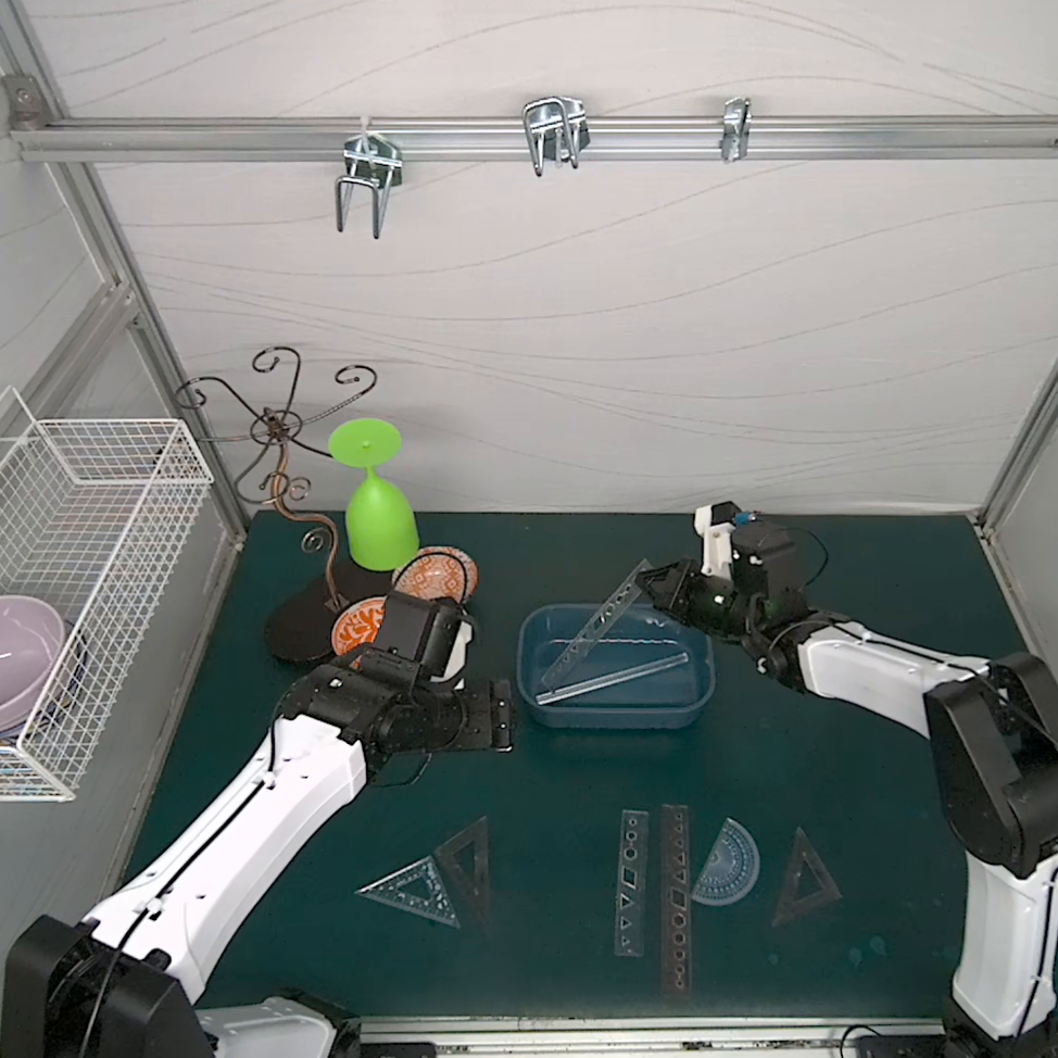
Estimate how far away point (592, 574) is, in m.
1.133
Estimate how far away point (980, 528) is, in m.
1.250
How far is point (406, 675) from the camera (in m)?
0.623
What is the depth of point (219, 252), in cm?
93.4
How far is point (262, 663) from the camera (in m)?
1.079
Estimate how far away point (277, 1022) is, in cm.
59.2
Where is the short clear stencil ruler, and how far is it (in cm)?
(632, 846), 90.5 cm
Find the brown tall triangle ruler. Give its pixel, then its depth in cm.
(466, 855), 89.5 cm
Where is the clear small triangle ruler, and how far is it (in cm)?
(417, 886), 87.7 cm
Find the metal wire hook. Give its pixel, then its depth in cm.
(557, 127), 78.0 cm
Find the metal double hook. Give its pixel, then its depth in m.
(370, 159), 0.794 m
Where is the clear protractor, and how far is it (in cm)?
(733, 861), 89.0 cm
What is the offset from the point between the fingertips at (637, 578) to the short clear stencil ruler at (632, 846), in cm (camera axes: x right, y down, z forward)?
-0.9, 30.6, -5.9
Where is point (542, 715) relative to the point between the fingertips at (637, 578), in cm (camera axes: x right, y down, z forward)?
-11.6, 17.1, 3.2
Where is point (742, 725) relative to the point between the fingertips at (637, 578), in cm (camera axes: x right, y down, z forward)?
13.9, 18.8, 5.7
